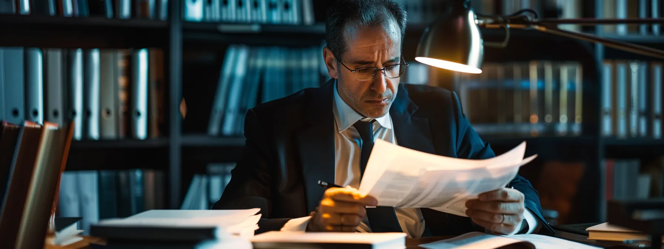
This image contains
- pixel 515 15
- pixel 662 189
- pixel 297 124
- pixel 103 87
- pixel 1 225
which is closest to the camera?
pixel 1 225

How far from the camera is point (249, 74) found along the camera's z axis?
203 centimetres

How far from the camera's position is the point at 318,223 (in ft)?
3.30

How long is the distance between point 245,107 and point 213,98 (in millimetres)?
325

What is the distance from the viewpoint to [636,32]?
227 centimetres

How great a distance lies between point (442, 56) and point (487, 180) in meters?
0.37

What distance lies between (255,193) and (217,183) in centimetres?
76

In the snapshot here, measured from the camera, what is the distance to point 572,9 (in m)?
2.21

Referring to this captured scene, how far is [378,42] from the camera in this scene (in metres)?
1.36

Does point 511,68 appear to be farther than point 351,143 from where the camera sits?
Yes

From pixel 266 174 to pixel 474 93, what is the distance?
1.08 meters

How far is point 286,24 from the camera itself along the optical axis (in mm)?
2008

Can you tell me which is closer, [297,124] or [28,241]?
[28,241]

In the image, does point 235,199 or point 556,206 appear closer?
point 235,199

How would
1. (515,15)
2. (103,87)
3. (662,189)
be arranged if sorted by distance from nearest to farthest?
(515,15) → (103,87) → (662,189)

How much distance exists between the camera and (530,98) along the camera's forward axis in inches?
86.7

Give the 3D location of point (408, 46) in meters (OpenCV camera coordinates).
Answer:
(0.34, -0.34, 2.33)

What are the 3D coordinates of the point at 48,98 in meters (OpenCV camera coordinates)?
(-0.97, -0.09, 1.82)

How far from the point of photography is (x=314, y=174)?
1391mm

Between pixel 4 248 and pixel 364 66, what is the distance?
34.6 inches

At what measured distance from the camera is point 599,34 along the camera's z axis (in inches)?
86.4

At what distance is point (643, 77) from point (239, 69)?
5.51ft

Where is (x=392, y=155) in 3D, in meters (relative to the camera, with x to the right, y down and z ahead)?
(0.09, 0.05, 0.82)
